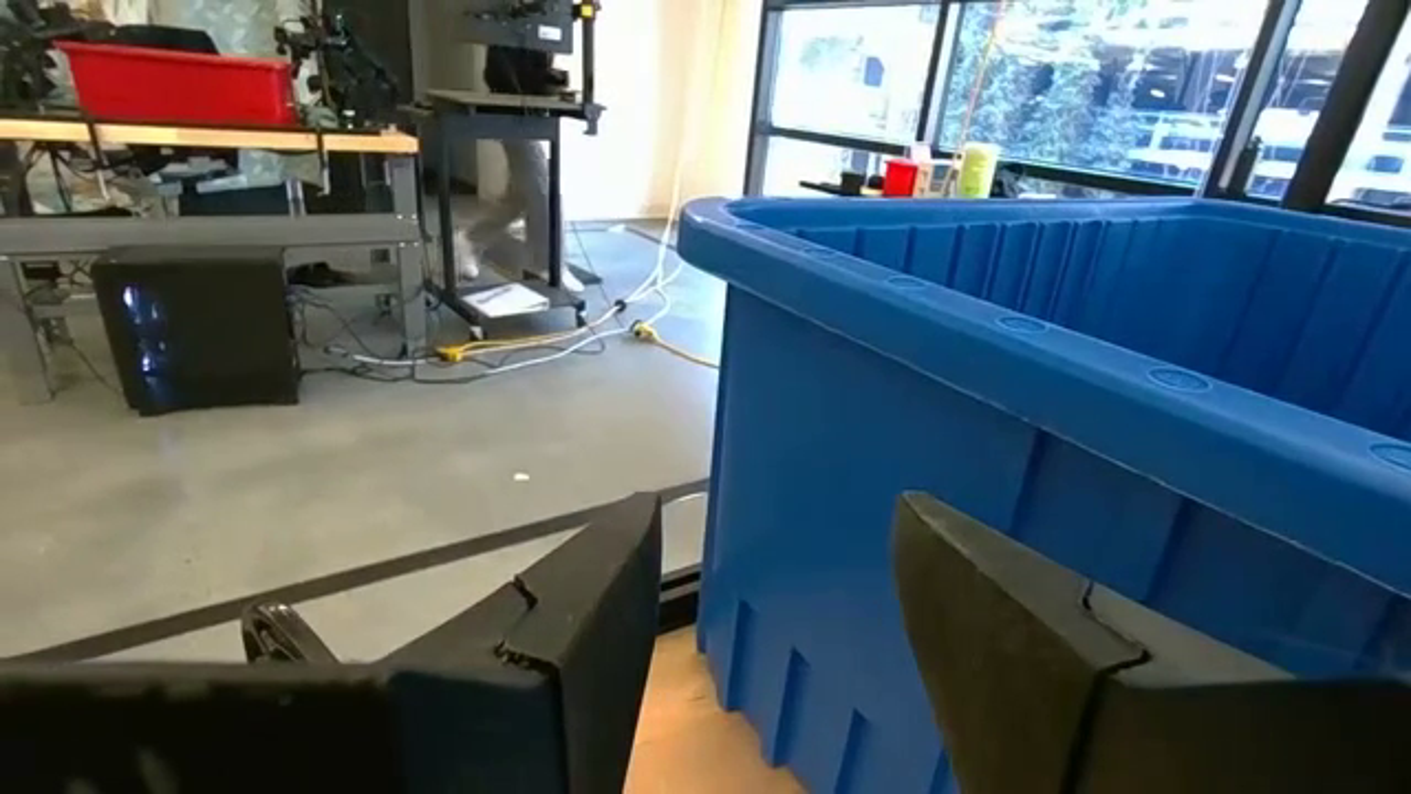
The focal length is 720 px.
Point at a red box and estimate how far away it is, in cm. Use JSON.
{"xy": [139, 84], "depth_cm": 207.3}
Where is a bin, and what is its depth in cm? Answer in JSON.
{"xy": [1110, 367], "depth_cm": 12.3}
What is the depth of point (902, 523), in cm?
10.1
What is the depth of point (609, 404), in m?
2.63
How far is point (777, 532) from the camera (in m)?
0.24
